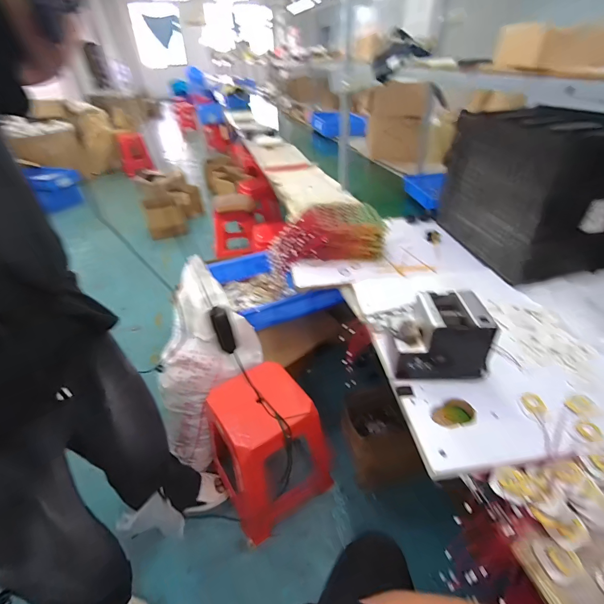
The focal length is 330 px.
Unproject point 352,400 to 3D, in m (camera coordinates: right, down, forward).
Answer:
(0.196, 0.385, 1.300)

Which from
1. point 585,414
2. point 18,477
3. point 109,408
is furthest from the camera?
point 109,408

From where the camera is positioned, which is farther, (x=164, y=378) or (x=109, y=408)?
(x=164, y=378)

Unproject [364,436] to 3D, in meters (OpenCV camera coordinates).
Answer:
(0.238, 0.516, 1.271)

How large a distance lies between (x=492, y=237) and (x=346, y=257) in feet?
1.460

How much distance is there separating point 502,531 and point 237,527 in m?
0.919

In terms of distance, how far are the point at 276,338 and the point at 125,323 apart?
1351 millimetres

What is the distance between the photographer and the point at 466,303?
2.232ft

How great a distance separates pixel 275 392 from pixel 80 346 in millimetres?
590

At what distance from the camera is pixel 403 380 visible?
0.700 m

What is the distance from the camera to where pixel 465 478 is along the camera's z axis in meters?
0.573

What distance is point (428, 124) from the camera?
173.2 centimetres

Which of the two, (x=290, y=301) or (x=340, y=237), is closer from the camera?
(x=340, y=237)

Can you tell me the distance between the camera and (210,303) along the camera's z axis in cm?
113.0

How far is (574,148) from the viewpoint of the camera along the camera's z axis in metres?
0.793

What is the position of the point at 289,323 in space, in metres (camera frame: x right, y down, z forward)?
(-0.055, 0.094, 1.437)

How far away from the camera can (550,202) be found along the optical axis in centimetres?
83.0

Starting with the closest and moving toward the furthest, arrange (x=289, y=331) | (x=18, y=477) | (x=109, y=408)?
(x=18, y=477) < (x=109, y=408) < (x=289, y=331)

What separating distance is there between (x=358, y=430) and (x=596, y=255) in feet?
3.249

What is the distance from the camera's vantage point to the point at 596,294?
75.3 centimetres

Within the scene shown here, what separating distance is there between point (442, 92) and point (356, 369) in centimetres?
154.8

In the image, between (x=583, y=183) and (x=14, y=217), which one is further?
(x=583, y=183)

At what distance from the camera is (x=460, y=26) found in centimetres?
144.9
